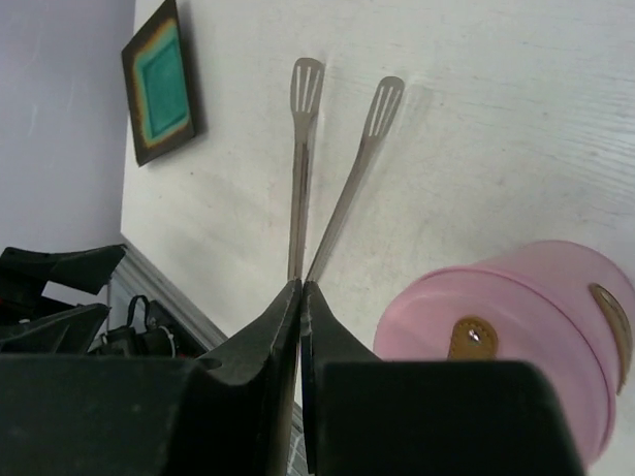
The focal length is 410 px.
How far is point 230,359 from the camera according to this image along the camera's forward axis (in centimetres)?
7.7

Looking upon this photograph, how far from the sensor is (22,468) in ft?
0.096

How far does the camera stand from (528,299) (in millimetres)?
164

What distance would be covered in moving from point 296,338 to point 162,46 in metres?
0.676

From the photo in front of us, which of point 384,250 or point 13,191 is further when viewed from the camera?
point 13,191

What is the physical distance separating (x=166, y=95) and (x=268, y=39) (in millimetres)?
242

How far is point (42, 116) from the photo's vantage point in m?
0.732

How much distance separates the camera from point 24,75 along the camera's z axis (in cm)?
69.1

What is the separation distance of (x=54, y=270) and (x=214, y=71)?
0.333m

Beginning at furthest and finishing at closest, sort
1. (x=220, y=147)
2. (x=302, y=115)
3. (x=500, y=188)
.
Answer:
(x=220, y=147)
(x=302, y=115)
(x=500, y=188)

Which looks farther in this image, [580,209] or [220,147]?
[220,147]

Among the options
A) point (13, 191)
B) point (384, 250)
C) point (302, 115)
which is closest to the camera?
point (384, 250)

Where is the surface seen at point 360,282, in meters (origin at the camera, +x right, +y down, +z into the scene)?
(0.046, 0.047, 0.427)

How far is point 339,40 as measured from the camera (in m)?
0.416

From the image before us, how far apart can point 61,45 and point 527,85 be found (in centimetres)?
76.6

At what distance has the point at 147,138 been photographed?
0.701 meters

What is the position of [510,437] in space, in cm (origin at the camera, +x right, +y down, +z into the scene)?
(1.5, 1.5, 3.1)

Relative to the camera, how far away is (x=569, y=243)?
11.42 inches

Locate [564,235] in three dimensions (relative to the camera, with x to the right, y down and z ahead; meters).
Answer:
(0.181, -0.001, 0.293)

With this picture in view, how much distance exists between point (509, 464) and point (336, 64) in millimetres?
440

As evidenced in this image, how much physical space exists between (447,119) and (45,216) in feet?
2.610

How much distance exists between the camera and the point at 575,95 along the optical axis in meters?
0.280
